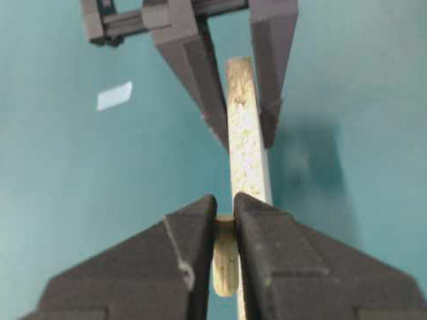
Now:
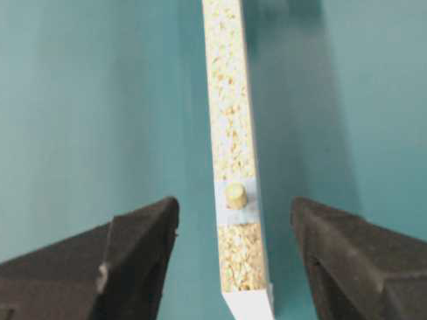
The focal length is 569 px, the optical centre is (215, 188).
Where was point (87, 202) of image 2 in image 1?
out of view
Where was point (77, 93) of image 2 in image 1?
hidden
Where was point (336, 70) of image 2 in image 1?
[358, 233]
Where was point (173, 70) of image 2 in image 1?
hidden
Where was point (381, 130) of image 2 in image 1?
hidden
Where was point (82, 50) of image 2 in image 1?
[123, 217]
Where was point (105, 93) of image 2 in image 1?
hidden
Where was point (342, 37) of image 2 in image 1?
[362, 201]
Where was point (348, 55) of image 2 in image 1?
[369, 218]
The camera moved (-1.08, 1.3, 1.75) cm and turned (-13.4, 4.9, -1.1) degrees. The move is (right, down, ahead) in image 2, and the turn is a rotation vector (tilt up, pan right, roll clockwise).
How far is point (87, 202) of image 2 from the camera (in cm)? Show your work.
Same point in image 1: out of view, so can't triangulate
Depth: about 26.8 cm
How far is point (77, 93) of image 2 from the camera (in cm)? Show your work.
Same point in image 1: hidden, so can't triangulate
Depth: about 29.7 cm
